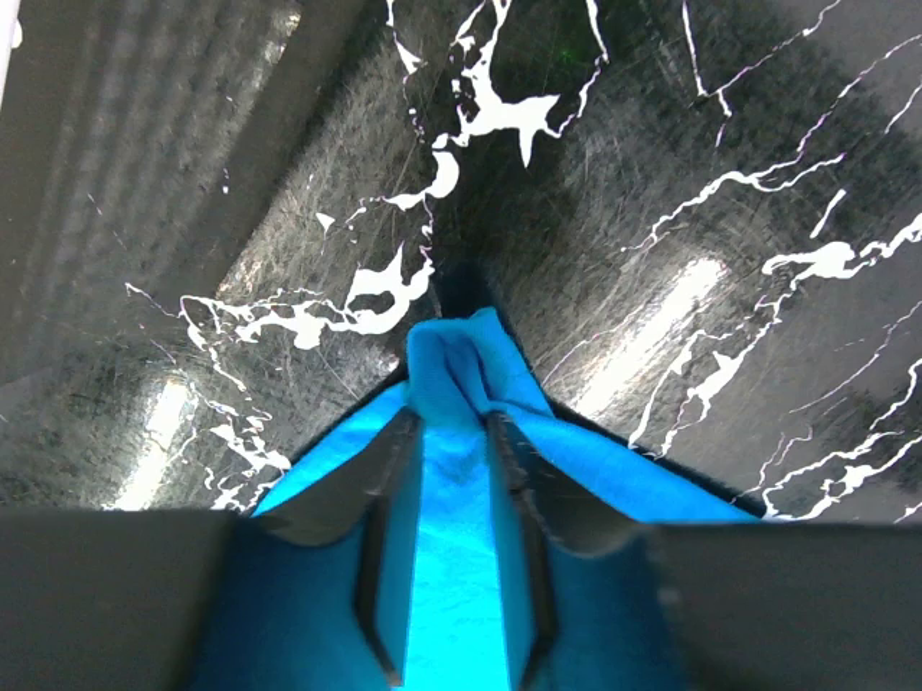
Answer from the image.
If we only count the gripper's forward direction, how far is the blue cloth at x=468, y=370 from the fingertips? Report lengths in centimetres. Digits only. 0.7
